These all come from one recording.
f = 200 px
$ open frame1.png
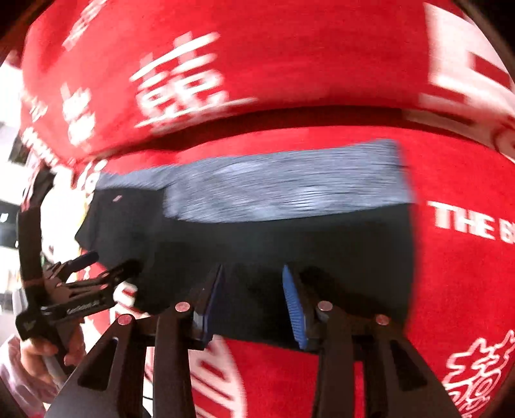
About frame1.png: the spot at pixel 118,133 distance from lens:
11.6 inches
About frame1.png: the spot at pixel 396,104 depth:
5.4 inches
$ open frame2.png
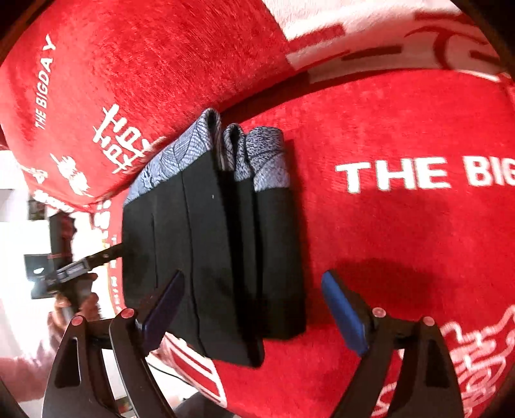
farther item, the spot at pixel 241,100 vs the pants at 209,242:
the spot at pixel 241,100
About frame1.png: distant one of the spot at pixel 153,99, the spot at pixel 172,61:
the spot at pixel 153,99
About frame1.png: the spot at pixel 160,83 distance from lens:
7.7 inches
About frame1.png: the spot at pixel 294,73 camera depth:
5.9 inches
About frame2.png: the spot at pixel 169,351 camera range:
10.9 inches
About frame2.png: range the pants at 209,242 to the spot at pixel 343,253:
3.9 inches
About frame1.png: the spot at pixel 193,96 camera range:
7.9 inches
